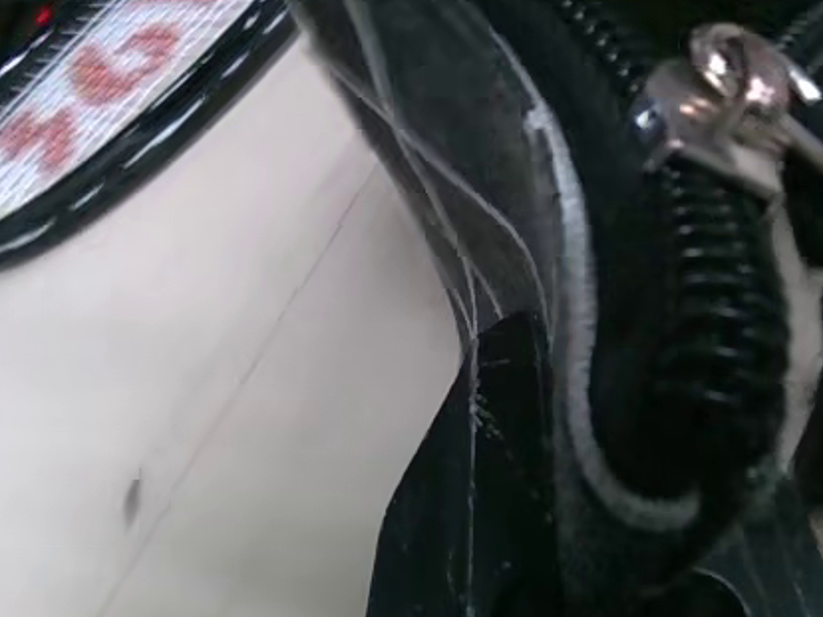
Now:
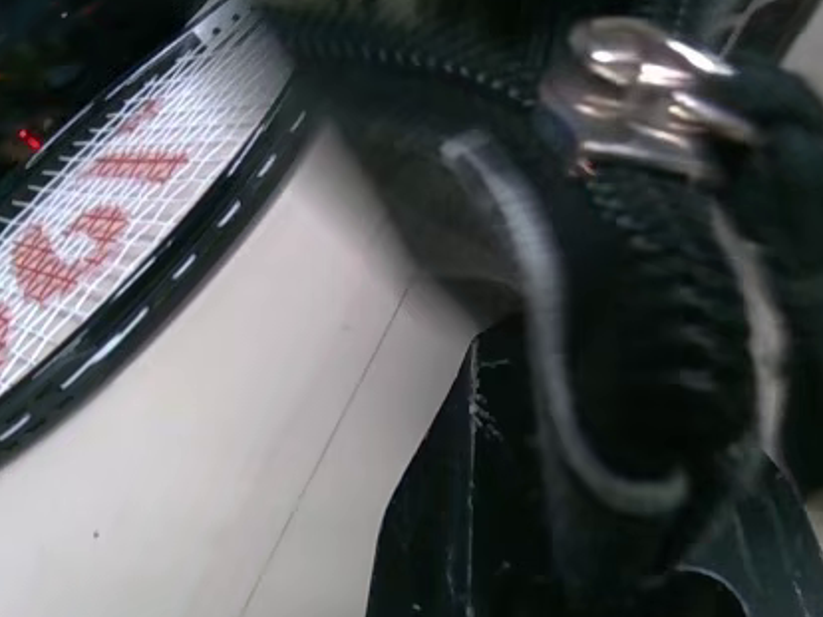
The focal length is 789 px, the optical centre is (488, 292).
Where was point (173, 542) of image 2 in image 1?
[225, 272]
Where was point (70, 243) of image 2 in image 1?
[126, 57]
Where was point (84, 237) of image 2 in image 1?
[138, 53]
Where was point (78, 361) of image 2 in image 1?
[138, 144]
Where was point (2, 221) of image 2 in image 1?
[57, 47]
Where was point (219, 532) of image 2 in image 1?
[264, 262]
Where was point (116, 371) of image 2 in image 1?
[170, 159]
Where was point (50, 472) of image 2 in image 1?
[115, 236]
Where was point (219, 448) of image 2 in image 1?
[263, 205]
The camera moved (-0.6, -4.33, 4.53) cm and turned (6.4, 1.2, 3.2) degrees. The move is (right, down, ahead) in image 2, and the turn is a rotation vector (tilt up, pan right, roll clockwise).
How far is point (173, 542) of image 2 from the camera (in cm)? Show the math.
Match in image 1: (225, 272)
Lens distortion: small
Without the rotation = (225, 272) rotated by (-6.4, -1.2, -3.2) degrees = (207, 376)
Parallax in y = 376 - 542 = -166 px
Pixels from centre = 376 - 292 = 84 px
Depth = (focal length * move down - pixels from centre * move ahead) / parallax = (789 * (-4.33) - 84 * 4.53) / (-166) = (-3416.37 - 380.52) / (-166) = -3796.89 / (-166) = 22.9 cm
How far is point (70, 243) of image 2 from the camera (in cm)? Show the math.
Match in image 1: (126, 57)
Lens distortion: small
Without the rotation = (126, 57) rotated by (-6.4, -1.2, -3.2) degrees = (105, 169)
Parallax in y = 169 - 243 = -74 px
Pixels from centre = 169 - 292 = -123 px
Depth = (focal length * move down - pixels from centre * move ahead) / parallax = (789 * (-4.33) - (-123) * 4.53) / (-74) = (-3416.37 - (-557.19)) / (-74) = -2859.18 / (-74) = 38.6 cm
